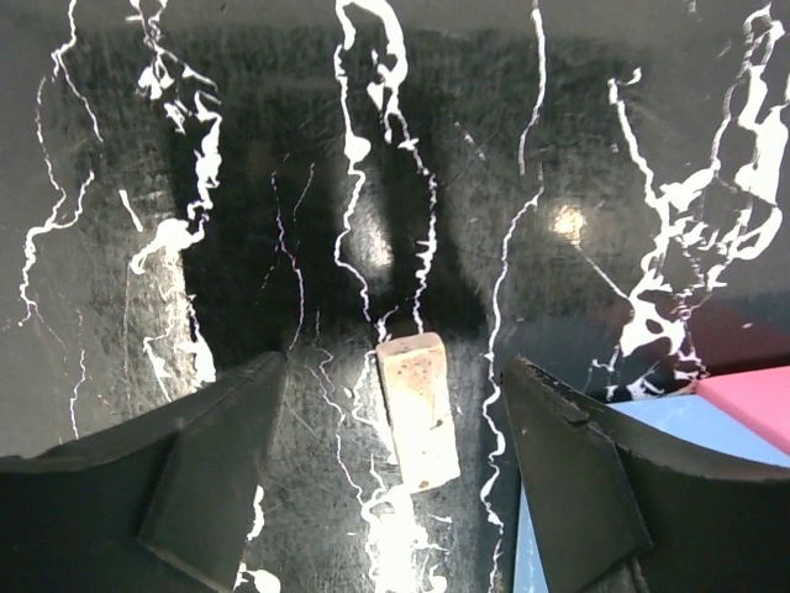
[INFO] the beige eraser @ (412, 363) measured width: 20 mm.
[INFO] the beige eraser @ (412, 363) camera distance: 150 mm.
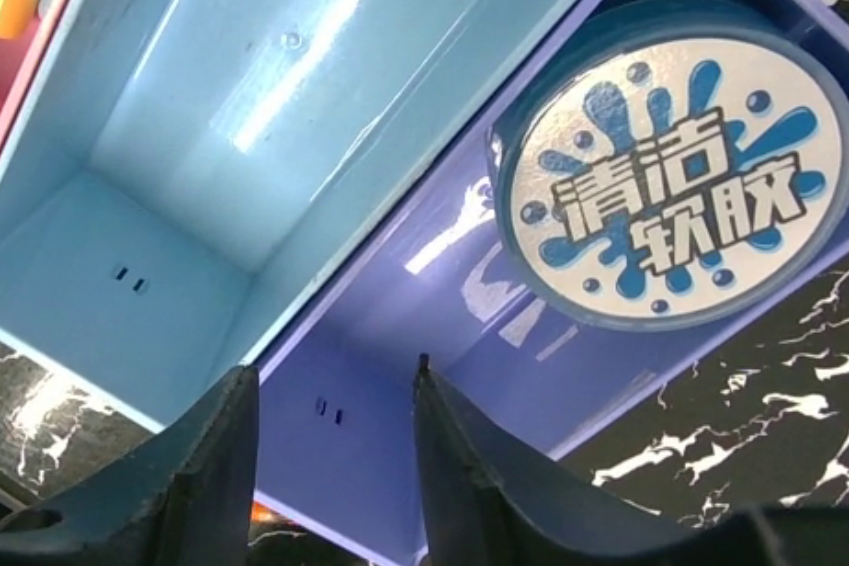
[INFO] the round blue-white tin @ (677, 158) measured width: 62 mm.
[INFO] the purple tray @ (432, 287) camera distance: 239 mm.
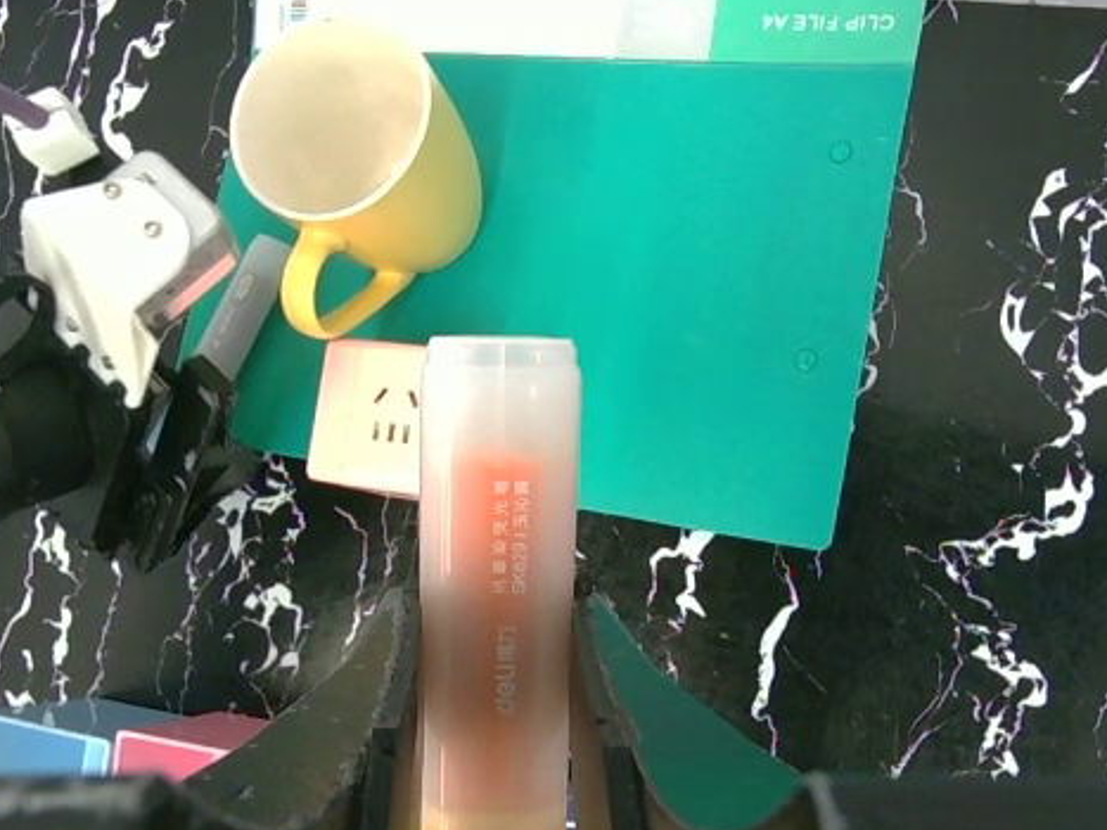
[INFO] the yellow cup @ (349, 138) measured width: 85 mm.
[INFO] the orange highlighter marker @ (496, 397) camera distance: 135 mm.
